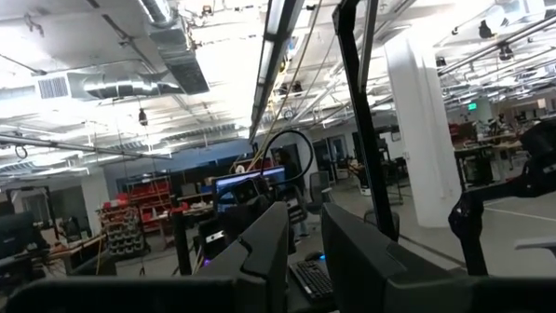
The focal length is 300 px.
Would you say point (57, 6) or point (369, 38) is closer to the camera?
point (369, 38)

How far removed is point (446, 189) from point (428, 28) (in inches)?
76.04

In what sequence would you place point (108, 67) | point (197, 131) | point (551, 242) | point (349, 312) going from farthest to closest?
1. point (197, 131)
2. point (108, 67)
3. point (551, 242)
4. point (349, 312)

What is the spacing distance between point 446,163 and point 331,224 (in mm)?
3802

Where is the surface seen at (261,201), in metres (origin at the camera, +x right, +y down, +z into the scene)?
(-0.026, 0.070, 0.466)

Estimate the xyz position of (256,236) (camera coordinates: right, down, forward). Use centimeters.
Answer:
(-0.6, 2.0, 7.7)

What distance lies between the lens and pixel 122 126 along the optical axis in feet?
13.715

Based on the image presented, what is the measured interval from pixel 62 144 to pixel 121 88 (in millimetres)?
1627

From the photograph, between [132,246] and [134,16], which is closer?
[134,16]

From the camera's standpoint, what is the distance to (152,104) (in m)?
3.903

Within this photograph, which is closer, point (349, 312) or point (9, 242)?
point (349, 312)

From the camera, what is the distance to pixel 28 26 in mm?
2290

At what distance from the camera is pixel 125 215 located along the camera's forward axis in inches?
134.59

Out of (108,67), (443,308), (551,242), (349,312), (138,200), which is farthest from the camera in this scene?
(138,200)

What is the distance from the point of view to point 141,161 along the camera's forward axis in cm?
419.9

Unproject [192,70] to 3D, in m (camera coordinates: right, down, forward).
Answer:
(-0.731, -0.733, 2.578)

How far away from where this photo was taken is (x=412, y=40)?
3.412 meters

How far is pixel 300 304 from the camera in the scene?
4.155 feet

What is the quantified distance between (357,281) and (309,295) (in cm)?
135.1

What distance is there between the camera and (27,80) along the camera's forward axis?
295.5 cm

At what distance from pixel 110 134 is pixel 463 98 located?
5119mm

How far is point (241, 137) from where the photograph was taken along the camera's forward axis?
4.518m

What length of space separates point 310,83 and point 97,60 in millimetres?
2516
